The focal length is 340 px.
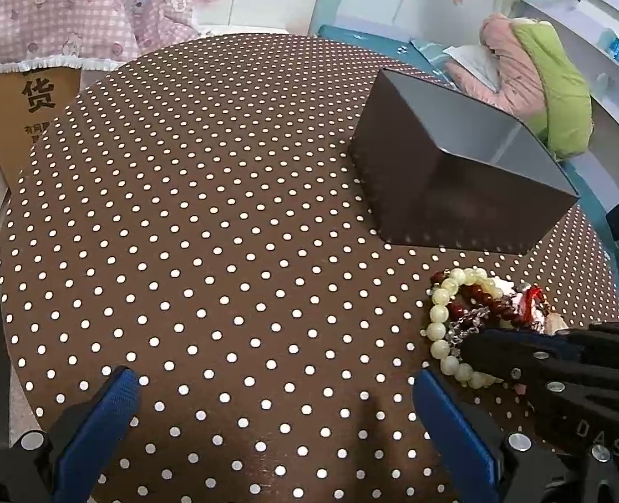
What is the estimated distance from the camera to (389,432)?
129 millimetres

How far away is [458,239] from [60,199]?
0.242 m

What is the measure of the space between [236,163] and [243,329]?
110mm

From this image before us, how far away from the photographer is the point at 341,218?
0.198 m

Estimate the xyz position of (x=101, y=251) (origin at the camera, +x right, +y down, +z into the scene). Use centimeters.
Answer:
(-10.1, -0.1, 14.3)

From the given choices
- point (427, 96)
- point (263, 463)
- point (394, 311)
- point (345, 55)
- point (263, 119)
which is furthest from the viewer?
point (345, 55)

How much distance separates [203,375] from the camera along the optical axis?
0.125 meters

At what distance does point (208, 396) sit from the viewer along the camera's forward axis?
12.0 centimetres

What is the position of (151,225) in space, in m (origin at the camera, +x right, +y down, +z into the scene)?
(-0.080, -0.014, 0.160)

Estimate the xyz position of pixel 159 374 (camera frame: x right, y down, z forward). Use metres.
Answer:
(-0.059, 0.048, 0.119)

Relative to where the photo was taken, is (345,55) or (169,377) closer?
(169,377)

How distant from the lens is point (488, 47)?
1188 mm

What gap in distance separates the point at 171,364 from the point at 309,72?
1.025 ft

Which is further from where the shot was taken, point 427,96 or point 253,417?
point 427,96

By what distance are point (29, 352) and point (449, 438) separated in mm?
163

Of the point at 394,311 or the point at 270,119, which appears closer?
the point at 394,311

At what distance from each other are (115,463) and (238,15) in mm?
1644

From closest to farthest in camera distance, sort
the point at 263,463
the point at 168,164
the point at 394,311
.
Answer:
the point at 263,463 → the point at 394,311 → the point at 168,164

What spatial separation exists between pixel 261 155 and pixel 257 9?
1472mm

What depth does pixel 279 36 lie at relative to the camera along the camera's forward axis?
38.1 cm

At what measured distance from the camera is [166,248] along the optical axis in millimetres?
155

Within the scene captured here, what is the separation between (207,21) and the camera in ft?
4.000

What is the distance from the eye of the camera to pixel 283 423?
121 millimetres
